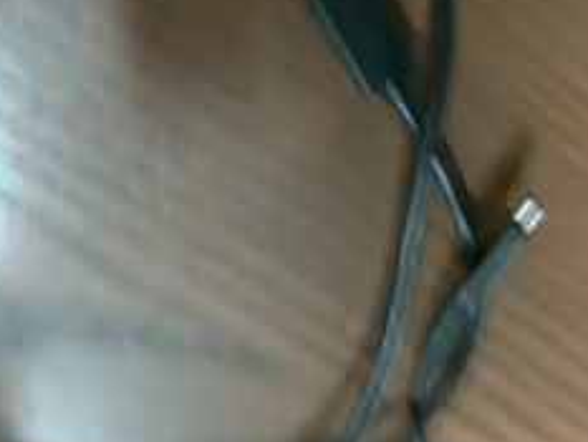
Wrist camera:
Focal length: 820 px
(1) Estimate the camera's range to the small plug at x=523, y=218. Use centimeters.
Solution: Its depth is about 20.7 cm.
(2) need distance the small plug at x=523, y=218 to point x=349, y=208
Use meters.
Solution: Around 0.046 m.
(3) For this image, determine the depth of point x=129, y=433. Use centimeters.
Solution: Somewhere near 21.1 cm.
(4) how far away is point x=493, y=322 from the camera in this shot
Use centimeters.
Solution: It's roughly 21.8 cm from the lens.
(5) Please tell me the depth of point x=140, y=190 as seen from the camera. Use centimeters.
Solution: Close to 18.7 cm.
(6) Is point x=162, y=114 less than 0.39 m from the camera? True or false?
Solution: true
